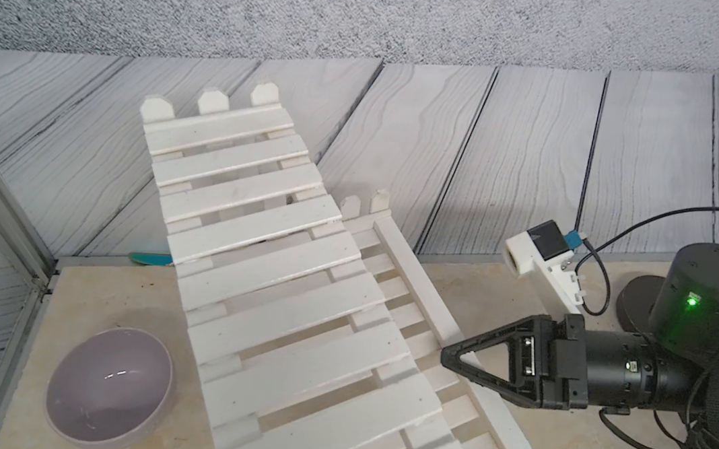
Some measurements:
> Guess how far the point at x=466, y=28 is from the lens.
about 45.4 centimetres
> If you measured from the camera, how much farther would the point at x=1, y=258 be than the point at x=680, y=410?
about 21.5 centimetres
> which is deeper the point at x=89, y=402 or the point at x=258, y=243
the point at x=89, y=402
> I need to know: is the point at x=415, y=30 over 20 centimetres from the camera?
yes
> Distance of the point at x=83, y=355 from the lens?
about 43.5 centimetres
